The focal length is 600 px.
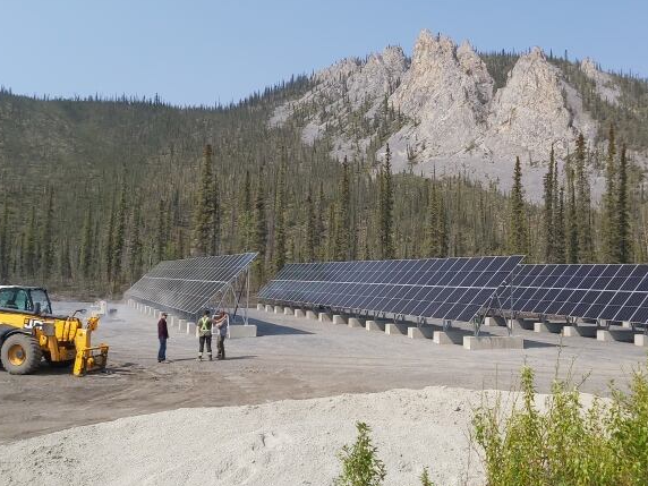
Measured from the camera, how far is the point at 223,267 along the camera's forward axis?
33840 millimetres

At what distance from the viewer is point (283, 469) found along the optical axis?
28.9ft

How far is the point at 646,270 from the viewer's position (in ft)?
97.9

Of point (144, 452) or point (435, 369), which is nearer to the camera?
point (144, 452)

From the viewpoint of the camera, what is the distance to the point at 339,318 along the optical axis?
127ft

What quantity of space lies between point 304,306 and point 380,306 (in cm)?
1458

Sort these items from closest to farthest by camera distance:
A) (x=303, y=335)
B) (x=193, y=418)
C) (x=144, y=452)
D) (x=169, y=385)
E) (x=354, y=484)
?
1. (x=354, y=484)
2. (x=144, y=452)
3. (x=193, y=418)
4. (x=169, y=385)
5. (x=303, y=335)

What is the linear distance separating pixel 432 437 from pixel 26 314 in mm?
14340

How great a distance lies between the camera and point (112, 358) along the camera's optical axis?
74.0 ft

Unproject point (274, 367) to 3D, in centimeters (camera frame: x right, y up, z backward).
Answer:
(-167, -426, -2049)

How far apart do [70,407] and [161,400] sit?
6.71 ft

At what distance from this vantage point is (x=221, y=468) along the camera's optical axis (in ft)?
28.9

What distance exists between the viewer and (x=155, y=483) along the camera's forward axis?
332 inches

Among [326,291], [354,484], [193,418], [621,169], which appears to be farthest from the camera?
[621,169]

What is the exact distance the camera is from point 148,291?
55542 mm

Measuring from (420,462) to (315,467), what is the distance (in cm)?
160

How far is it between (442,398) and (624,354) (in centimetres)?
1473

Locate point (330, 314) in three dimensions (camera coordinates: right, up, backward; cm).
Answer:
(45, -493, -4121)

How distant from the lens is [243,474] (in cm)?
869

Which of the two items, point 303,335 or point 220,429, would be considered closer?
point 220,429

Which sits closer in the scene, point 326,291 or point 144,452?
point 144,452

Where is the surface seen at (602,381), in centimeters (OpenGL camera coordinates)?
(841, -419, -1765)

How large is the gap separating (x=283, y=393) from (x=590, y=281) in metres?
22.4
